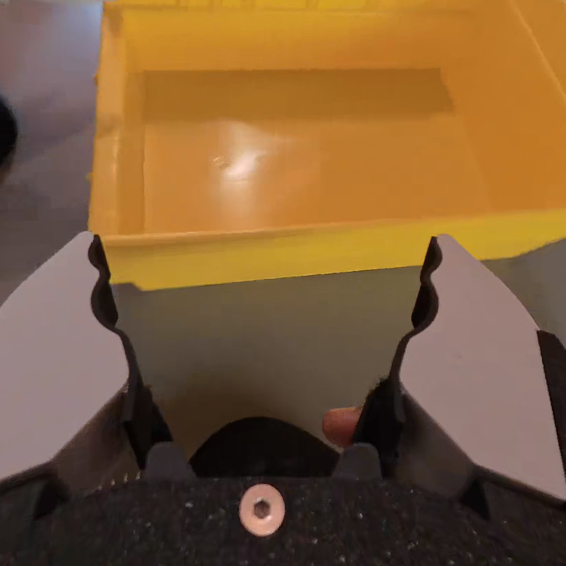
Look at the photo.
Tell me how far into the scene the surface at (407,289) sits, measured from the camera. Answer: around 265 mm
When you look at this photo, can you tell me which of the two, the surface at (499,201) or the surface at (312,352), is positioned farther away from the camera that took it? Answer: the surface at (499,201)
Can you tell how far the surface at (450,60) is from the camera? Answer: around 316 mm
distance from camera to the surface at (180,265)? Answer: around 188 mm
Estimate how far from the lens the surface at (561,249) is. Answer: around 292 mm
